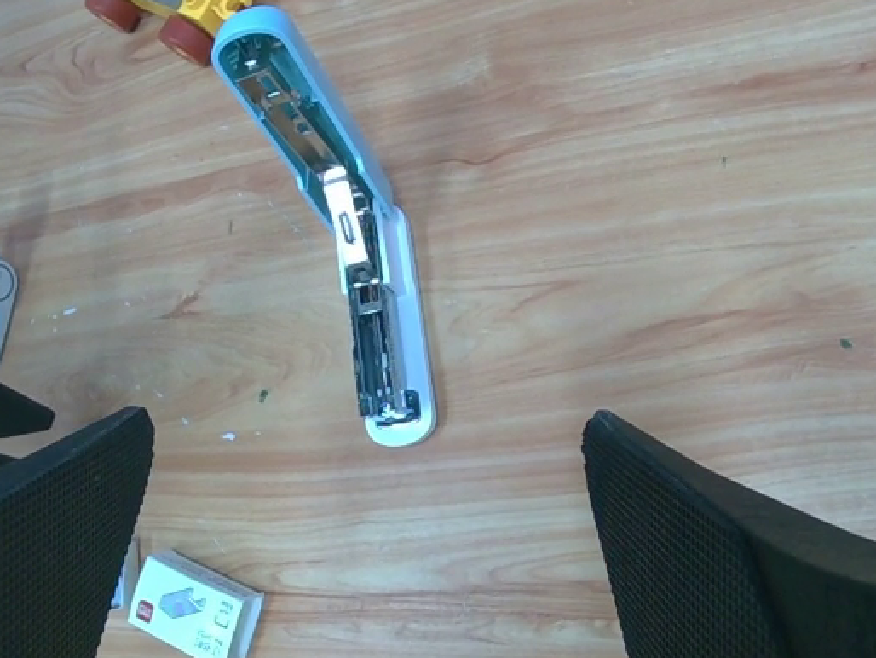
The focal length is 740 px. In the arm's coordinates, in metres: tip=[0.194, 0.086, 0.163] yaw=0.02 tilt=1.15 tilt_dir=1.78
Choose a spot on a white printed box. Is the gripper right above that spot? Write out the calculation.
White printed box: pixel (191, 606)
Going straight down, the gripper lands at: (528, 467)
Error right in the picture: about -0.141 m
Error up in the picture: about -0.056 m
Picture right, in the arm's axes = (cos(yaw), sin(yaw)) = (cos(0.02), sin(0.02)) = (1.000, 0.020)
Picture up, in the arm's axes = (-sin(yaw), cos(yaw)) = (-0.020, 1.000)
Move = error right * picture right + error up * picture up = -0.141 * (1.000, 0.020) + (-0.056) * (-0.020, 1.000) = (-0.140, -0.059) m
Target = tip + move = (0.194, 0.086) + (-0.140, -0.059) = (0.054, 0.027) m
Length of the move = sqrt((-0.140)^2 + (-0.059)^2) = 0.152 m
Lined up (within 0.02 m)? 0.152 >= 0.02, so no
